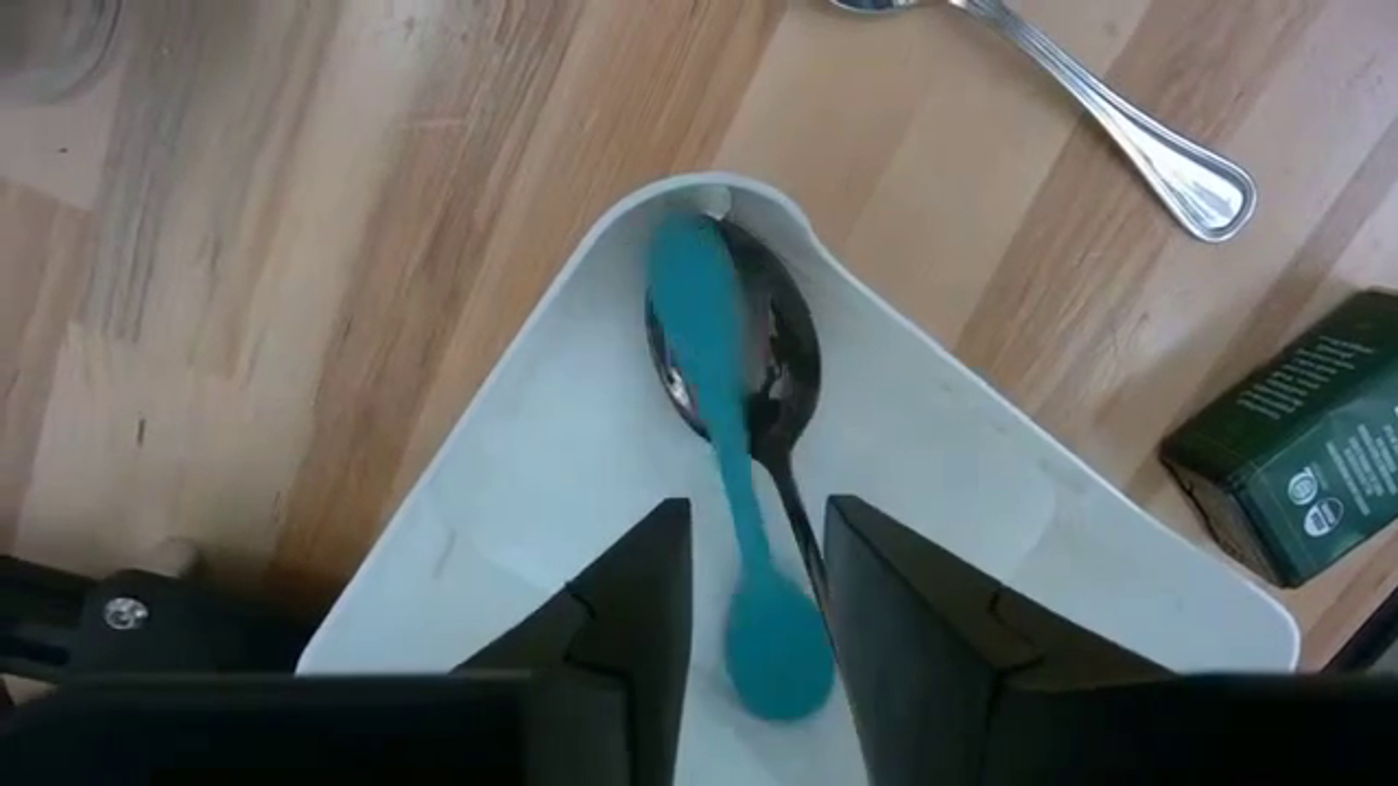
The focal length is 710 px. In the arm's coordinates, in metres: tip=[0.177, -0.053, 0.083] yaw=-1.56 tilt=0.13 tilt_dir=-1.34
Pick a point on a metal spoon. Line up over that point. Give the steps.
Metal spoon: pixel (776, 361)
Spot straight below the gripper: (710, 393)
Error right in the image ≈ 0.017 m
Error up in the image ≈ 0.007 m
Image right, in the arm's axes = (cos(yaw), sin(yaw)) = (cos(-1.56), sin(-1.56)) = (0.011, -1.000)
Image up, in the arm's axes = (-sin(yaw), cos(yaw)) = (1.000, 0.011)
Move = error right × image right + error up × image up = 0.017 × (0.011, -1.000) + 0.007 × (1.000, 0.011) = (0.007, -0.017) m
New position = tip + move = (0.177, -0.053) + (0.007, -0.017) = (0.184, -0.070) m
Distance to move = √(0.007² + (-0.017)²) = 0.018 m
Lined up before the move (within 0.02 m)? 0.018 < 0.02, so yes
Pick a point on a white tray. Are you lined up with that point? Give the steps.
White tray: pixel (547, 503)
Spot straight below the gripper: (710, 393)
Error right in the image ≈ -0.045 m
Error up in the image ≈ -0.043 m
Image right, in the arm's axes = (cos(yaw), sin(yaw)) = (cos(-1.56), sin(-1.56)) = (0.011, -1.000)
Image up, in the arm's axes = (-sin(yaw), cos(yaw)) = (1.000, 0.011)
Move = error right × image right + error up × image up = -0.045 × (0.011, -1.000) + (-0.043) × (1.000, 0.011) = (-0.043, 0.045) m
New position = tip + move = (0.177, -0.053) + (-0.043, 0.045) = (0.134, -0.008) m
Distance to move = √((-0.043)² + 0.045²) = 0.062 m
Lined up (within 0.02 m)? 0.062 ≥ 0.02, so no
